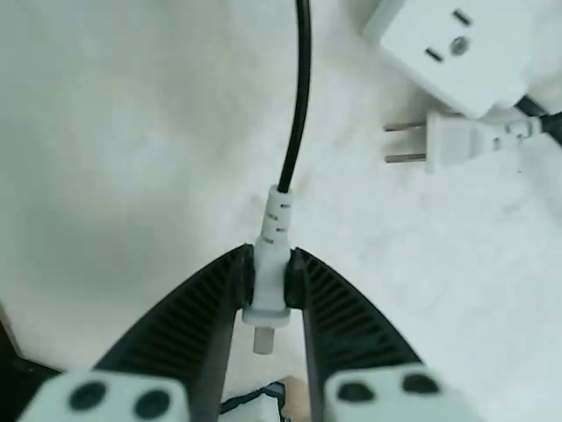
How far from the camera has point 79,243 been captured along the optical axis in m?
0.181

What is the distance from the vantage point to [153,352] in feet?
0.287

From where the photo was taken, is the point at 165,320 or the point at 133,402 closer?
the point at 133,402

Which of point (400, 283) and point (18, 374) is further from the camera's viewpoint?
point (18, 374)

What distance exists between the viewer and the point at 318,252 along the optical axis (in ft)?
0.594

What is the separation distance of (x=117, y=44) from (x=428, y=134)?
0.116m

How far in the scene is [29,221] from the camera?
0.579ft

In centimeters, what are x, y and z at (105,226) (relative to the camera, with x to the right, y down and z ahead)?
(-8.2, 0.7, 17.7)

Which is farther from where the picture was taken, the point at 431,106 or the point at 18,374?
the point at 18,374

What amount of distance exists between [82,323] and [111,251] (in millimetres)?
49

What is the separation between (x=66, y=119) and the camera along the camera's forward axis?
15.5 cm

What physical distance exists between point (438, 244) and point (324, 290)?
0.088m

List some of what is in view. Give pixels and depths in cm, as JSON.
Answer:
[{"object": "outlet", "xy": [457, 48], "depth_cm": 12.3}, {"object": "white plug", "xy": [273, 224], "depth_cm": 12.8}]

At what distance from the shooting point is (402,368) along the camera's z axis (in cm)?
8.1

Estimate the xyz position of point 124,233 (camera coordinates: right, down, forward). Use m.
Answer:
(-0.075, 0.010, 0.178)

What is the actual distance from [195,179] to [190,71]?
43mm

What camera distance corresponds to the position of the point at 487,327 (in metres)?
0.199

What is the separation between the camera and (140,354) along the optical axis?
0.086m
